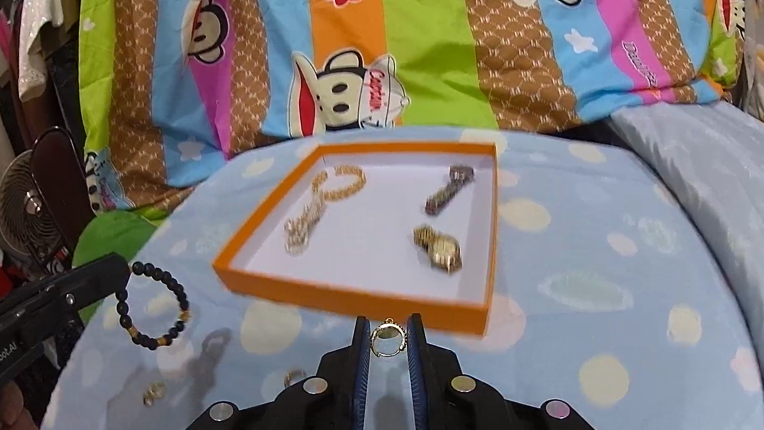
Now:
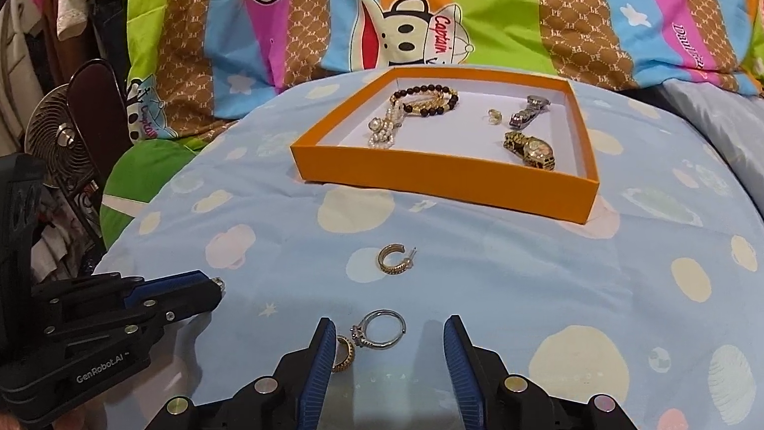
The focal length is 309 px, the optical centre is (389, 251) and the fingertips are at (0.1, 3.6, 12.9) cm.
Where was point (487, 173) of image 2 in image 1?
[376, 301]
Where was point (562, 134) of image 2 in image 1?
[482, 213]
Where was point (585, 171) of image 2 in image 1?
[486, 278]
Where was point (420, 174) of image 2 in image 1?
[319, 298]
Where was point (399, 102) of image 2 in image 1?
[320, 190]
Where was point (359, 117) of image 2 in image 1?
[279, 215]
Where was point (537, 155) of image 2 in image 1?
[442, 256]
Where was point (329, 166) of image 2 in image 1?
[245, 285]
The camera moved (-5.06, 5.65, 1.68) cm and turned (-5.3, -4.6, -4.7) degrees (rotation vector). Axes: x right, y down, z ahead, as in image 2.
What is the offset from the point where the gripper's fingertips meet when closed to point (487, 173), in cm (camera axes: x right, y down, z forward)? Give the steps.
Match in image 1: (376, 301)
Lens distortion: small
Corrected for the turn = (376, 301) rotated by (5.3, 4.6, 4.7) degrees = (398, 272)
Disparity in y = 272 - 173 = 99 px
Pixels from centre = 272 - 251 = 21 px
Depth = (focal length * move down - pixels from centre * move ahead) / disparity = (309 * 5.65 - 21 * 1.68) / 99 = (1745.85 - 35.28) / 99 = 1710.57 / 99 = 17.3 cm
Right of the camera ≈ 5.8 cm
Down from the camera ≈ -4.6 cm
Offset = (right, down, depth) - fingertips = (5.8, -4.6, 17.3) - (0.1, 3.6, 12.9) = (5.7, -8.2, 4.4) cm
Would the fingertips close on that exact spot? no
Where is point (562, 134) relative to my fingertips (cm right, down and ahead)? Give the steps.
Match in image 1: (482, 213)
Lens distortion: too large to triangulate
Depth by eye ≈ 23.1 cm
Right of the camera ≈ 15.5 cm
Down from the camera ≈ -10.4 cm
Offset = (right, down, depth) - fingertips = (15.5, -10.4, 23.1) - (0.1, 3.6, 12.9) = (15.4, -14.0, 10.2) cm
Would the fingertips close on that exact spot? no
